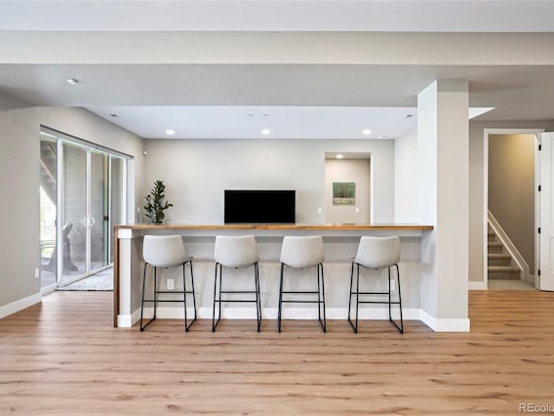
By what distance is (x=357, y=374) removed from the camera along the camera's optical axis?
7.60ft

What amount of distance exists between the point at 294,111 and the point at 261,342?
11.8ft

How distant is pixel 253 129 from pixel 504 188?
198 inches

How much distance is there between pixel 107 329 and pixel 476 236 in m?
5.06

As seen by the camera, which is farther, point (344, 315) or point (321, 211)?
point (321, 211)

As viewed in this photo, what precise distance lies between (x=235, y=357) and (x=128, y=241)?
5.23 ft

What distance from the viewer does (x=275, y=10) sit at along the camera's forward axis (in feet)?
8.26

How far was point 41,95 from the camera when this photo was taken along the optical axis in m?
3.48

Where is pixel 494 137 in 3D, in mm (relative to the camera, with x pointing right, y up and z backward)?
(4345, 1412, -6408)

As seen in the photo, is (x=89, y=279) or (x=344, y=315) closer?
(x=344, y=315)

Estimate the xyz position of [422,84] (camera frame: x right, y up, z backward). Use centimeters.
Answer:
(148, 126, -326)

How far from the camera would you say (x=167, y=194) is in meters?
7.23

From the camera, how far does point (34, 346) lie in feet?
8.98

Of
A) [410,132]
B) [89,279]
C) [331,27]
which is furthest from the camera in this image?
[410,132]

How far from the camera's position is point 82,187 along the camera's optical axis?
526 centimetres

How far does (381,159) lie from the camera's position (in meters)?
7.31

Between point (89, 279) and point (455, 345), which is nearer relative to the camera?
point (455, 345)

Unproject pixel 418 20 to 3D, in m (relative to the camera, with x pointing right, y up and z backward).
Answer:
(1.19, 1.57, -2.67)

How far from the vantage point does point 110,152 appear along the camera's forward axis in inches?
231

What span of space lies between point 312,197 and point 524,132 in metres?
3.89

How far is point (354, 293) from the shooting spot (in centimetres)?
337

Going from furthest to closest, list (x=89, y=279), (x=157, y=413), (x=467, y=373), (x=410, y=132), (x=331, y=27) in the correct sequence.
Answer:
1. (x=410, y=132)
2. (x=89, y=279)
3. (x=331, y=27)
4. (x=467, y=373)
5. (x=157, y=413)

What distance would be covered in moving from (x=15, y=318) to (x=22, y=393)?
1795 millimetres
